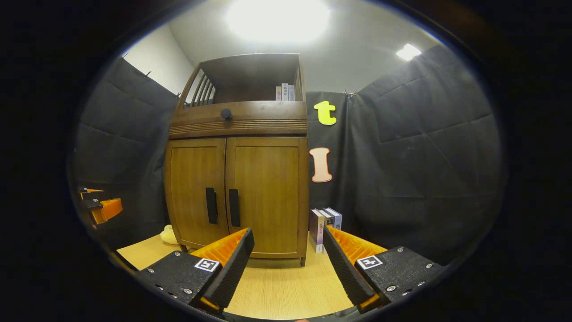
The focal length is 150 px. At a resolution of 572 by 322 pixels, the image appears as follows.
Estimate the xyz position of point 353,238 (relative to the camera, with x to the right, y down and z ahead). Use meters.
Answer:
(0.060, 0.076, 0.104)

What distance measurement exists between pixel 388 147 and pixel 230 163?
850 mm

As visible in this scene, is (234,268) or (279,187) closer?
(234,268)

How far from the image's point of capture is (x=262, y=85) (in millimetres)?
828

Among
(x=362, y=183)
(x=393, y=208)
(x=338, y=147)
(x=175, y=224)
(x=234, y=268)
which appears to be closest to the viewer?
(x=234, y=268)

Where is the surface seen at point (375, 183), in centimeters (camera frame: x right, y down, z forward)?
(56.2, 13.6, 78.4)

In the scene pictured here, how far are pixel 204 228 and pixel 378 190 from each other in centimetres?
93.4

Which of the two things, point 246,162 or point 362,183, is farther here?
point 362,183

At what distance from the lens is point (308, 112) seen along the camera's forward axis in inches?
49.76

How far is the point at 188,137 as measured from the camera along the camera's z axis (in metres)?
0.442

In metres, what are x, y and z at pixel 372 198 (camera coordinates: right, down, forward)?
(0.546, 0.250, 0.781)

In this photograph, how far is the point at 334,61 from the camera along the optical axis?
4.242 feet

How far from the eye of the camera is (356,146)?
103.8cm

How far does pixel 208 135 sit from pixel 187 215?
13.95 inches

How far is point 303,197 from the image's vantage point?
45.4 centimetres

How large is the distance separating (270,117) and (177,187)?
0.458m

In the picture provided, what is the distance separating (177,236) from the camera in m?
0.404

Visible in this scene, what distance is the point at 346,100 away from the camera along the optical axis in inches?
49.23

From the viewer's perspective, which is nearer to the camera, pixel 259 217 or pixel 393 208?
pixel 259 217

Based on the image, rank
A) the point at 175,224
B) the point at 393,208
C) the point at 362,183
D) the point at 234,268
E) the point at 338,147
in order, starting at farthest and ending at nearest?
the point at 338,147, the point at 362,183, the point at 393,208, the point at 175,224, the point at 234,268

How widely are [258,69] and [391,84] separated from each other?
2.864 feet

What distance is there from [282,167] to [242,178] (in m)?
0.137

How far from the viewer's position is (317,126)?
1.239 meters
